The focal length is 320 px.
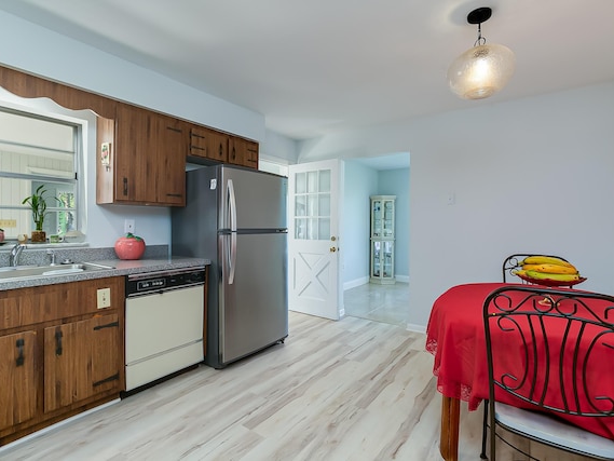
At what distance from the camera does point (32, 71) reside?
1994 millimetres

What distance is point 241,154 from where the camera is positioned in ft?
11.1

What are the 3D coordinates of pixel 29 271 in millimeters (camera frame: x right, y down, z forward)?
(-1813, 269, 2119)

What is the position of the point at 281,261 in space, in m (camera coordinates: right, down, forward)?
(-0.25, 0.30, 3.11)

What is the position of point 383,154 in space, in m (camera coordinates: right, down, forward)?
(0.93, -0.91, 3.88)

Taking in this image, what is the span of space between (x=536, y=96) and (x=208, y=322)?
11.6ft

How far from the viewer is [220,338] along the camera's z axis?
2.59 meters

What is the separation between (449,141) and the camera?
133 inches

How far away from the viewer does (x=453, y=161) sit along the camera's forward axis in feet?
11.0

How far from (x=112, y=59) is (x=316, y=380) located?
281cm

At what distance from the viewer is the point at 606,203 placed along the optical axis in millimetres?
2674

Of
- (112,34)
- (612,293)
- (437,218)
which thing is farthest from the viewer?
(437,218)

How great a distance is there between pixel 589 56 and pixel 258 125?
9.32ft

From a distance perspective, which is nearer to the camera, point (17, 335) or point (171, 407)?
point (17, 335)

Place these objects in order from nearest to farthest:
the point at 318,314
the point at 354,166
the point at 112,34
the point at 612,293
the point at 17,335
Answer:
the point at 17,335 → the point at 112,34 → the point at 612,293 → the point at 318,314 → the point at 354,166

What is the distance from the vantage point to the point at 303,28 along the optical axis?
1.97 m

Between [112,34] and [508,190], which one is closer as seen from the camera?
[112,34]

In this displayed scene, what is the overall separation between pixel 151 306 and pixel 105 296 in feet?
1.05

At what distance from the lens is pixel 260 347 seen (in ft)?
9.50

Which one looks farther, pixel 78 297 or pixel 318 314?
pixel 318 314

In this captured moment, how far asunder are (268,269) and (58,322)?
1.55 meters

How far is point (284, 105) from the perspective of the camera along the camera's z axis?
325 centimetres

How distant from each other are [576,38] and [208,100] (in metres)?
2.82
